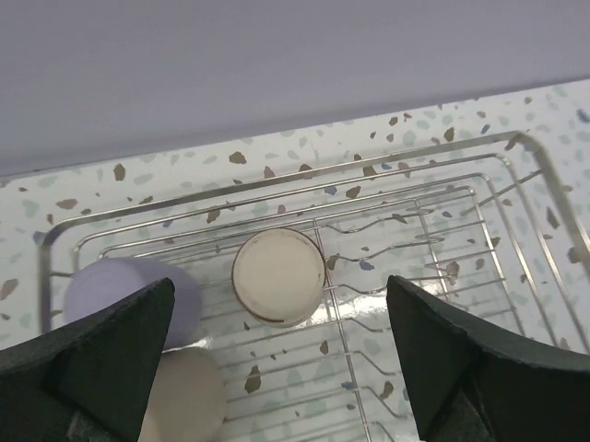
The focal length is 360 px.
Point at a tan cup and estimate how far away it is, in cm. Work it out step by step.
Pixel: (277, 276)
Endpoints: (270, 325), (286, 228)
Apparent span = √((286 - 270)² + (325 - 228)²) = 98 px
Real span ≈ 6.9 cm
Distance = focal length × real span / apparent span = 360 × 6.9 / 98 = 25.3 cm
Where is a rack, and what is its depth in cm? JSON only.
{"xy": [513, 138], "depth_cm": 30.3}
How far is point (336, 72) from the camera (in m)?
0.35
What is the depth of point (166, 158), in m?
0.40
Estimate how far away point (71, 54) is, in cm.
26.6
